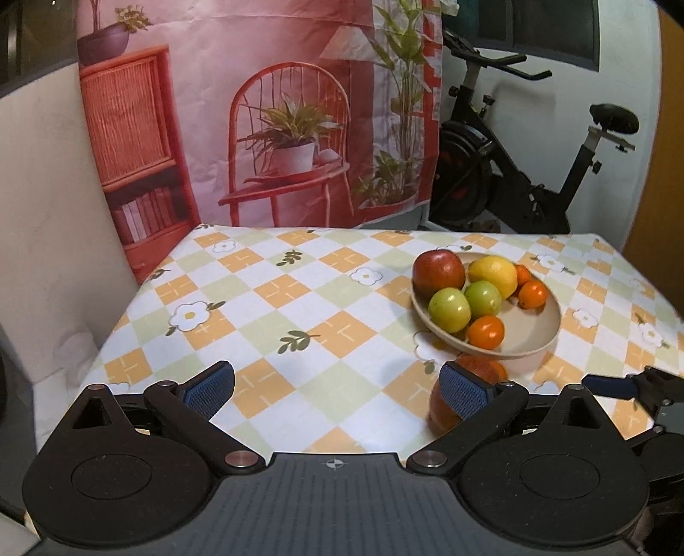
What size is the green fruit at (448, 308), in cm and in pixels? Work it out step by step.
Physical span ≈ 4.8 cm
Edge pixels: (440, 290), (459, 331)
Span in pixels = √((459 - 440)² + (331 - 290)²) = 45 px
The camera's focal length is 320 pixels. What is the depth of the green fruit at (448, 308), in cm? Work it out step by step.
Depth = focal length · physical span / span in pixels = 320 · 4.8 / 45 = 34.1 cm
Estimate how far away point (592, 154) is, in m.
0.81
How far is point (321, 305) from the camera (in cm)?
39.3
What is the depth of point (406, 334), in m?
0.35
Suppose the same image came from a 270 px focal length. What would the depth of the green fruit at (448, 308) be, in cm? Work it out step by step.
Depth = focal length · physical span / span in pixels = 270 · 4.8 / 45 = 28.8 cm
